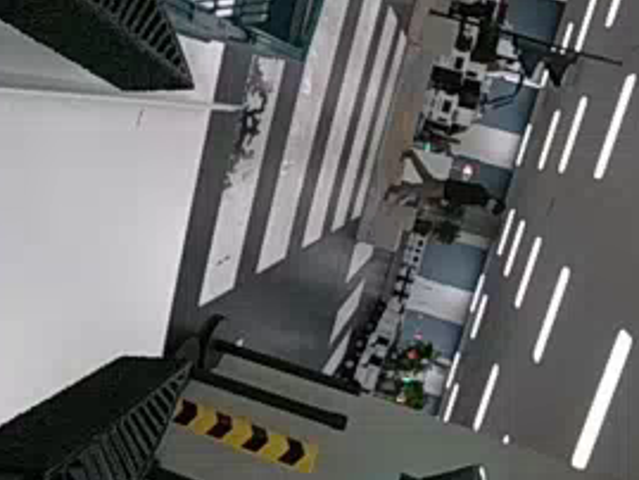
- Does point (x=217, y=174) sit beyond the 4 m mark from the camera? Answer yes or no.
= No.
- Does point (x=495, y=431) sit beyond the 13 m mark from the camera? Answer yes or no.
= No.
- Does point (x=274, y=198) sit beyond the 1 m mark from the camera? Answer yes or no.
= Yes.
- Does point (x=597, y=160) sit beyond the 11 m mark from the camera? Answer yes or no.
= No.
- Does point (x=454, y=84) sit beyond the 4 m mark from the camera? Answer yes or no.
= Yes.
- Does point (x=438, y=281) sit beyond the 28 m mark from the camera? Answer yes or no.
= No.
